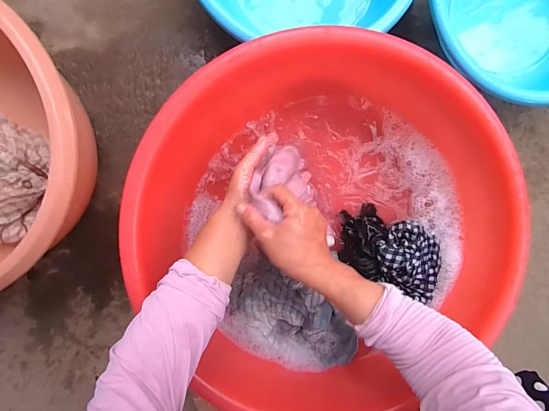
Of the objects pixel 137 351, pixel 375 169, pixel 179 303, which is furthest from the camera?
pixel 375 169

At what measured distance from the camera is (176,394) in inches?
12.81

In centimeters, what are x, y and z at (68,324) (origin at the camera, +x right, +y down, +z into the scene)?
(-37.3, 22.1, 62.0)

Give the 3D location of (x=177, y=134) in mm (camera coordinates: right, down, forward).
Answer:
(-120, -87, 432)

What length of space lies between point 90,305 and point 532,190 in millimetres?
857

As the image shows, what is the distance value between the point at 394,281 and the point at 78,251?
552 mm

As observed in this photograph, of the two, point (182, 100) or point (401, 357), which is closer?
point (401, 357)

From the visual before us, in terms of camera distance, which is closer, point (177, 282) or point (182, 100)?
point (177, 282)

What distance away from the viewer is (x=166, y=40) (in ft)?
1.902

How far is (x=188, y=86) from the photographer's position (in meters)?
0.410

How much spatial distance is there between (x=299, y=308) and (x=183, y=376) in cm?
22.1

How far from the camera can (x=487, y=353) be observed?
0.303 meters

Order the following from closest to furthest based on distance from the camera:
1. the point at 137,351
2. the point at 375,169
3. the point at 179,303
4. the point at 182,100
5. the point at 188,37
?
the point at 137,351, the point at 179,303, the point at 182,100, the point at 375,169, the point at 188,37

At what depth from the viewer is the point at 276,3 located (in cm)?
55.4

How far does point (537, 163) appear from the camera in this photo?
0.569m

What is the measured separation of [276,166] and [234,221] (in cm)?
9.2

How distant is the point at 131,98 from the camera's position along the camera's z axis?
0.592 m

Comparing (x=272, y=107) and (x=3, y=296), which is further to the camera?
(x=3, y=296)

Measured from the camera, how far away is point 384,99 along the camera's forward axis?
512 millimetres

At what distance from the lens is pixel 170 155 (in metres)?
0.442

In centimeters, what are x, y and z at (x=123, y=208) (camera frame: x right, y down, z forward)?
(-18.4, 0.6, 42.5)

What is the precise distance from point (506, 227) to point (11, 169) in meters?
0.769

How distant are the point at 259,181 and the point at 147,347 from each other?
0.761 ft
